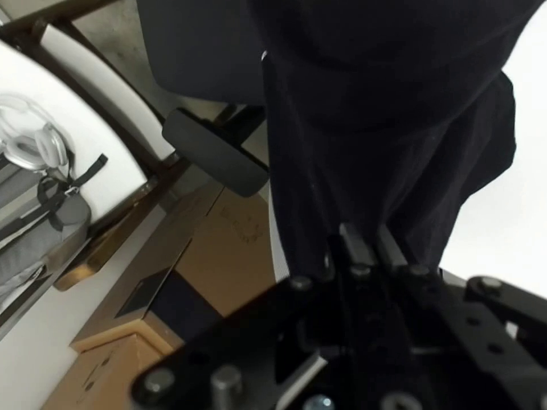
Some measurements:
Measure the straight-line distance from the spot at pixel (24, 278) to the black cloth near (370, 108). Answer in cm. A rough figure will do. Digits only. 116
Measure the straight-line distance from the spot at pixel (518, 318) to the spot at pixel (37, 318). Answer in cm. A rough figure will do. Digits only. 132
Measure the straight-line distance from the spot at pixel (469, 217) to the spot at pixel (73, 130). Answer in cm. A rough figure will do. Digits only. 87
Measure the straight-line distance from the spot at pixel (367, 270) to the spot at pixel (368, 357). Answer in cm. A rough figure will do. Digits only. 4
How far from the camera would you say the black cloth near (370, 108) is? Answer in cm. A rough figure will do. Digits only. 14
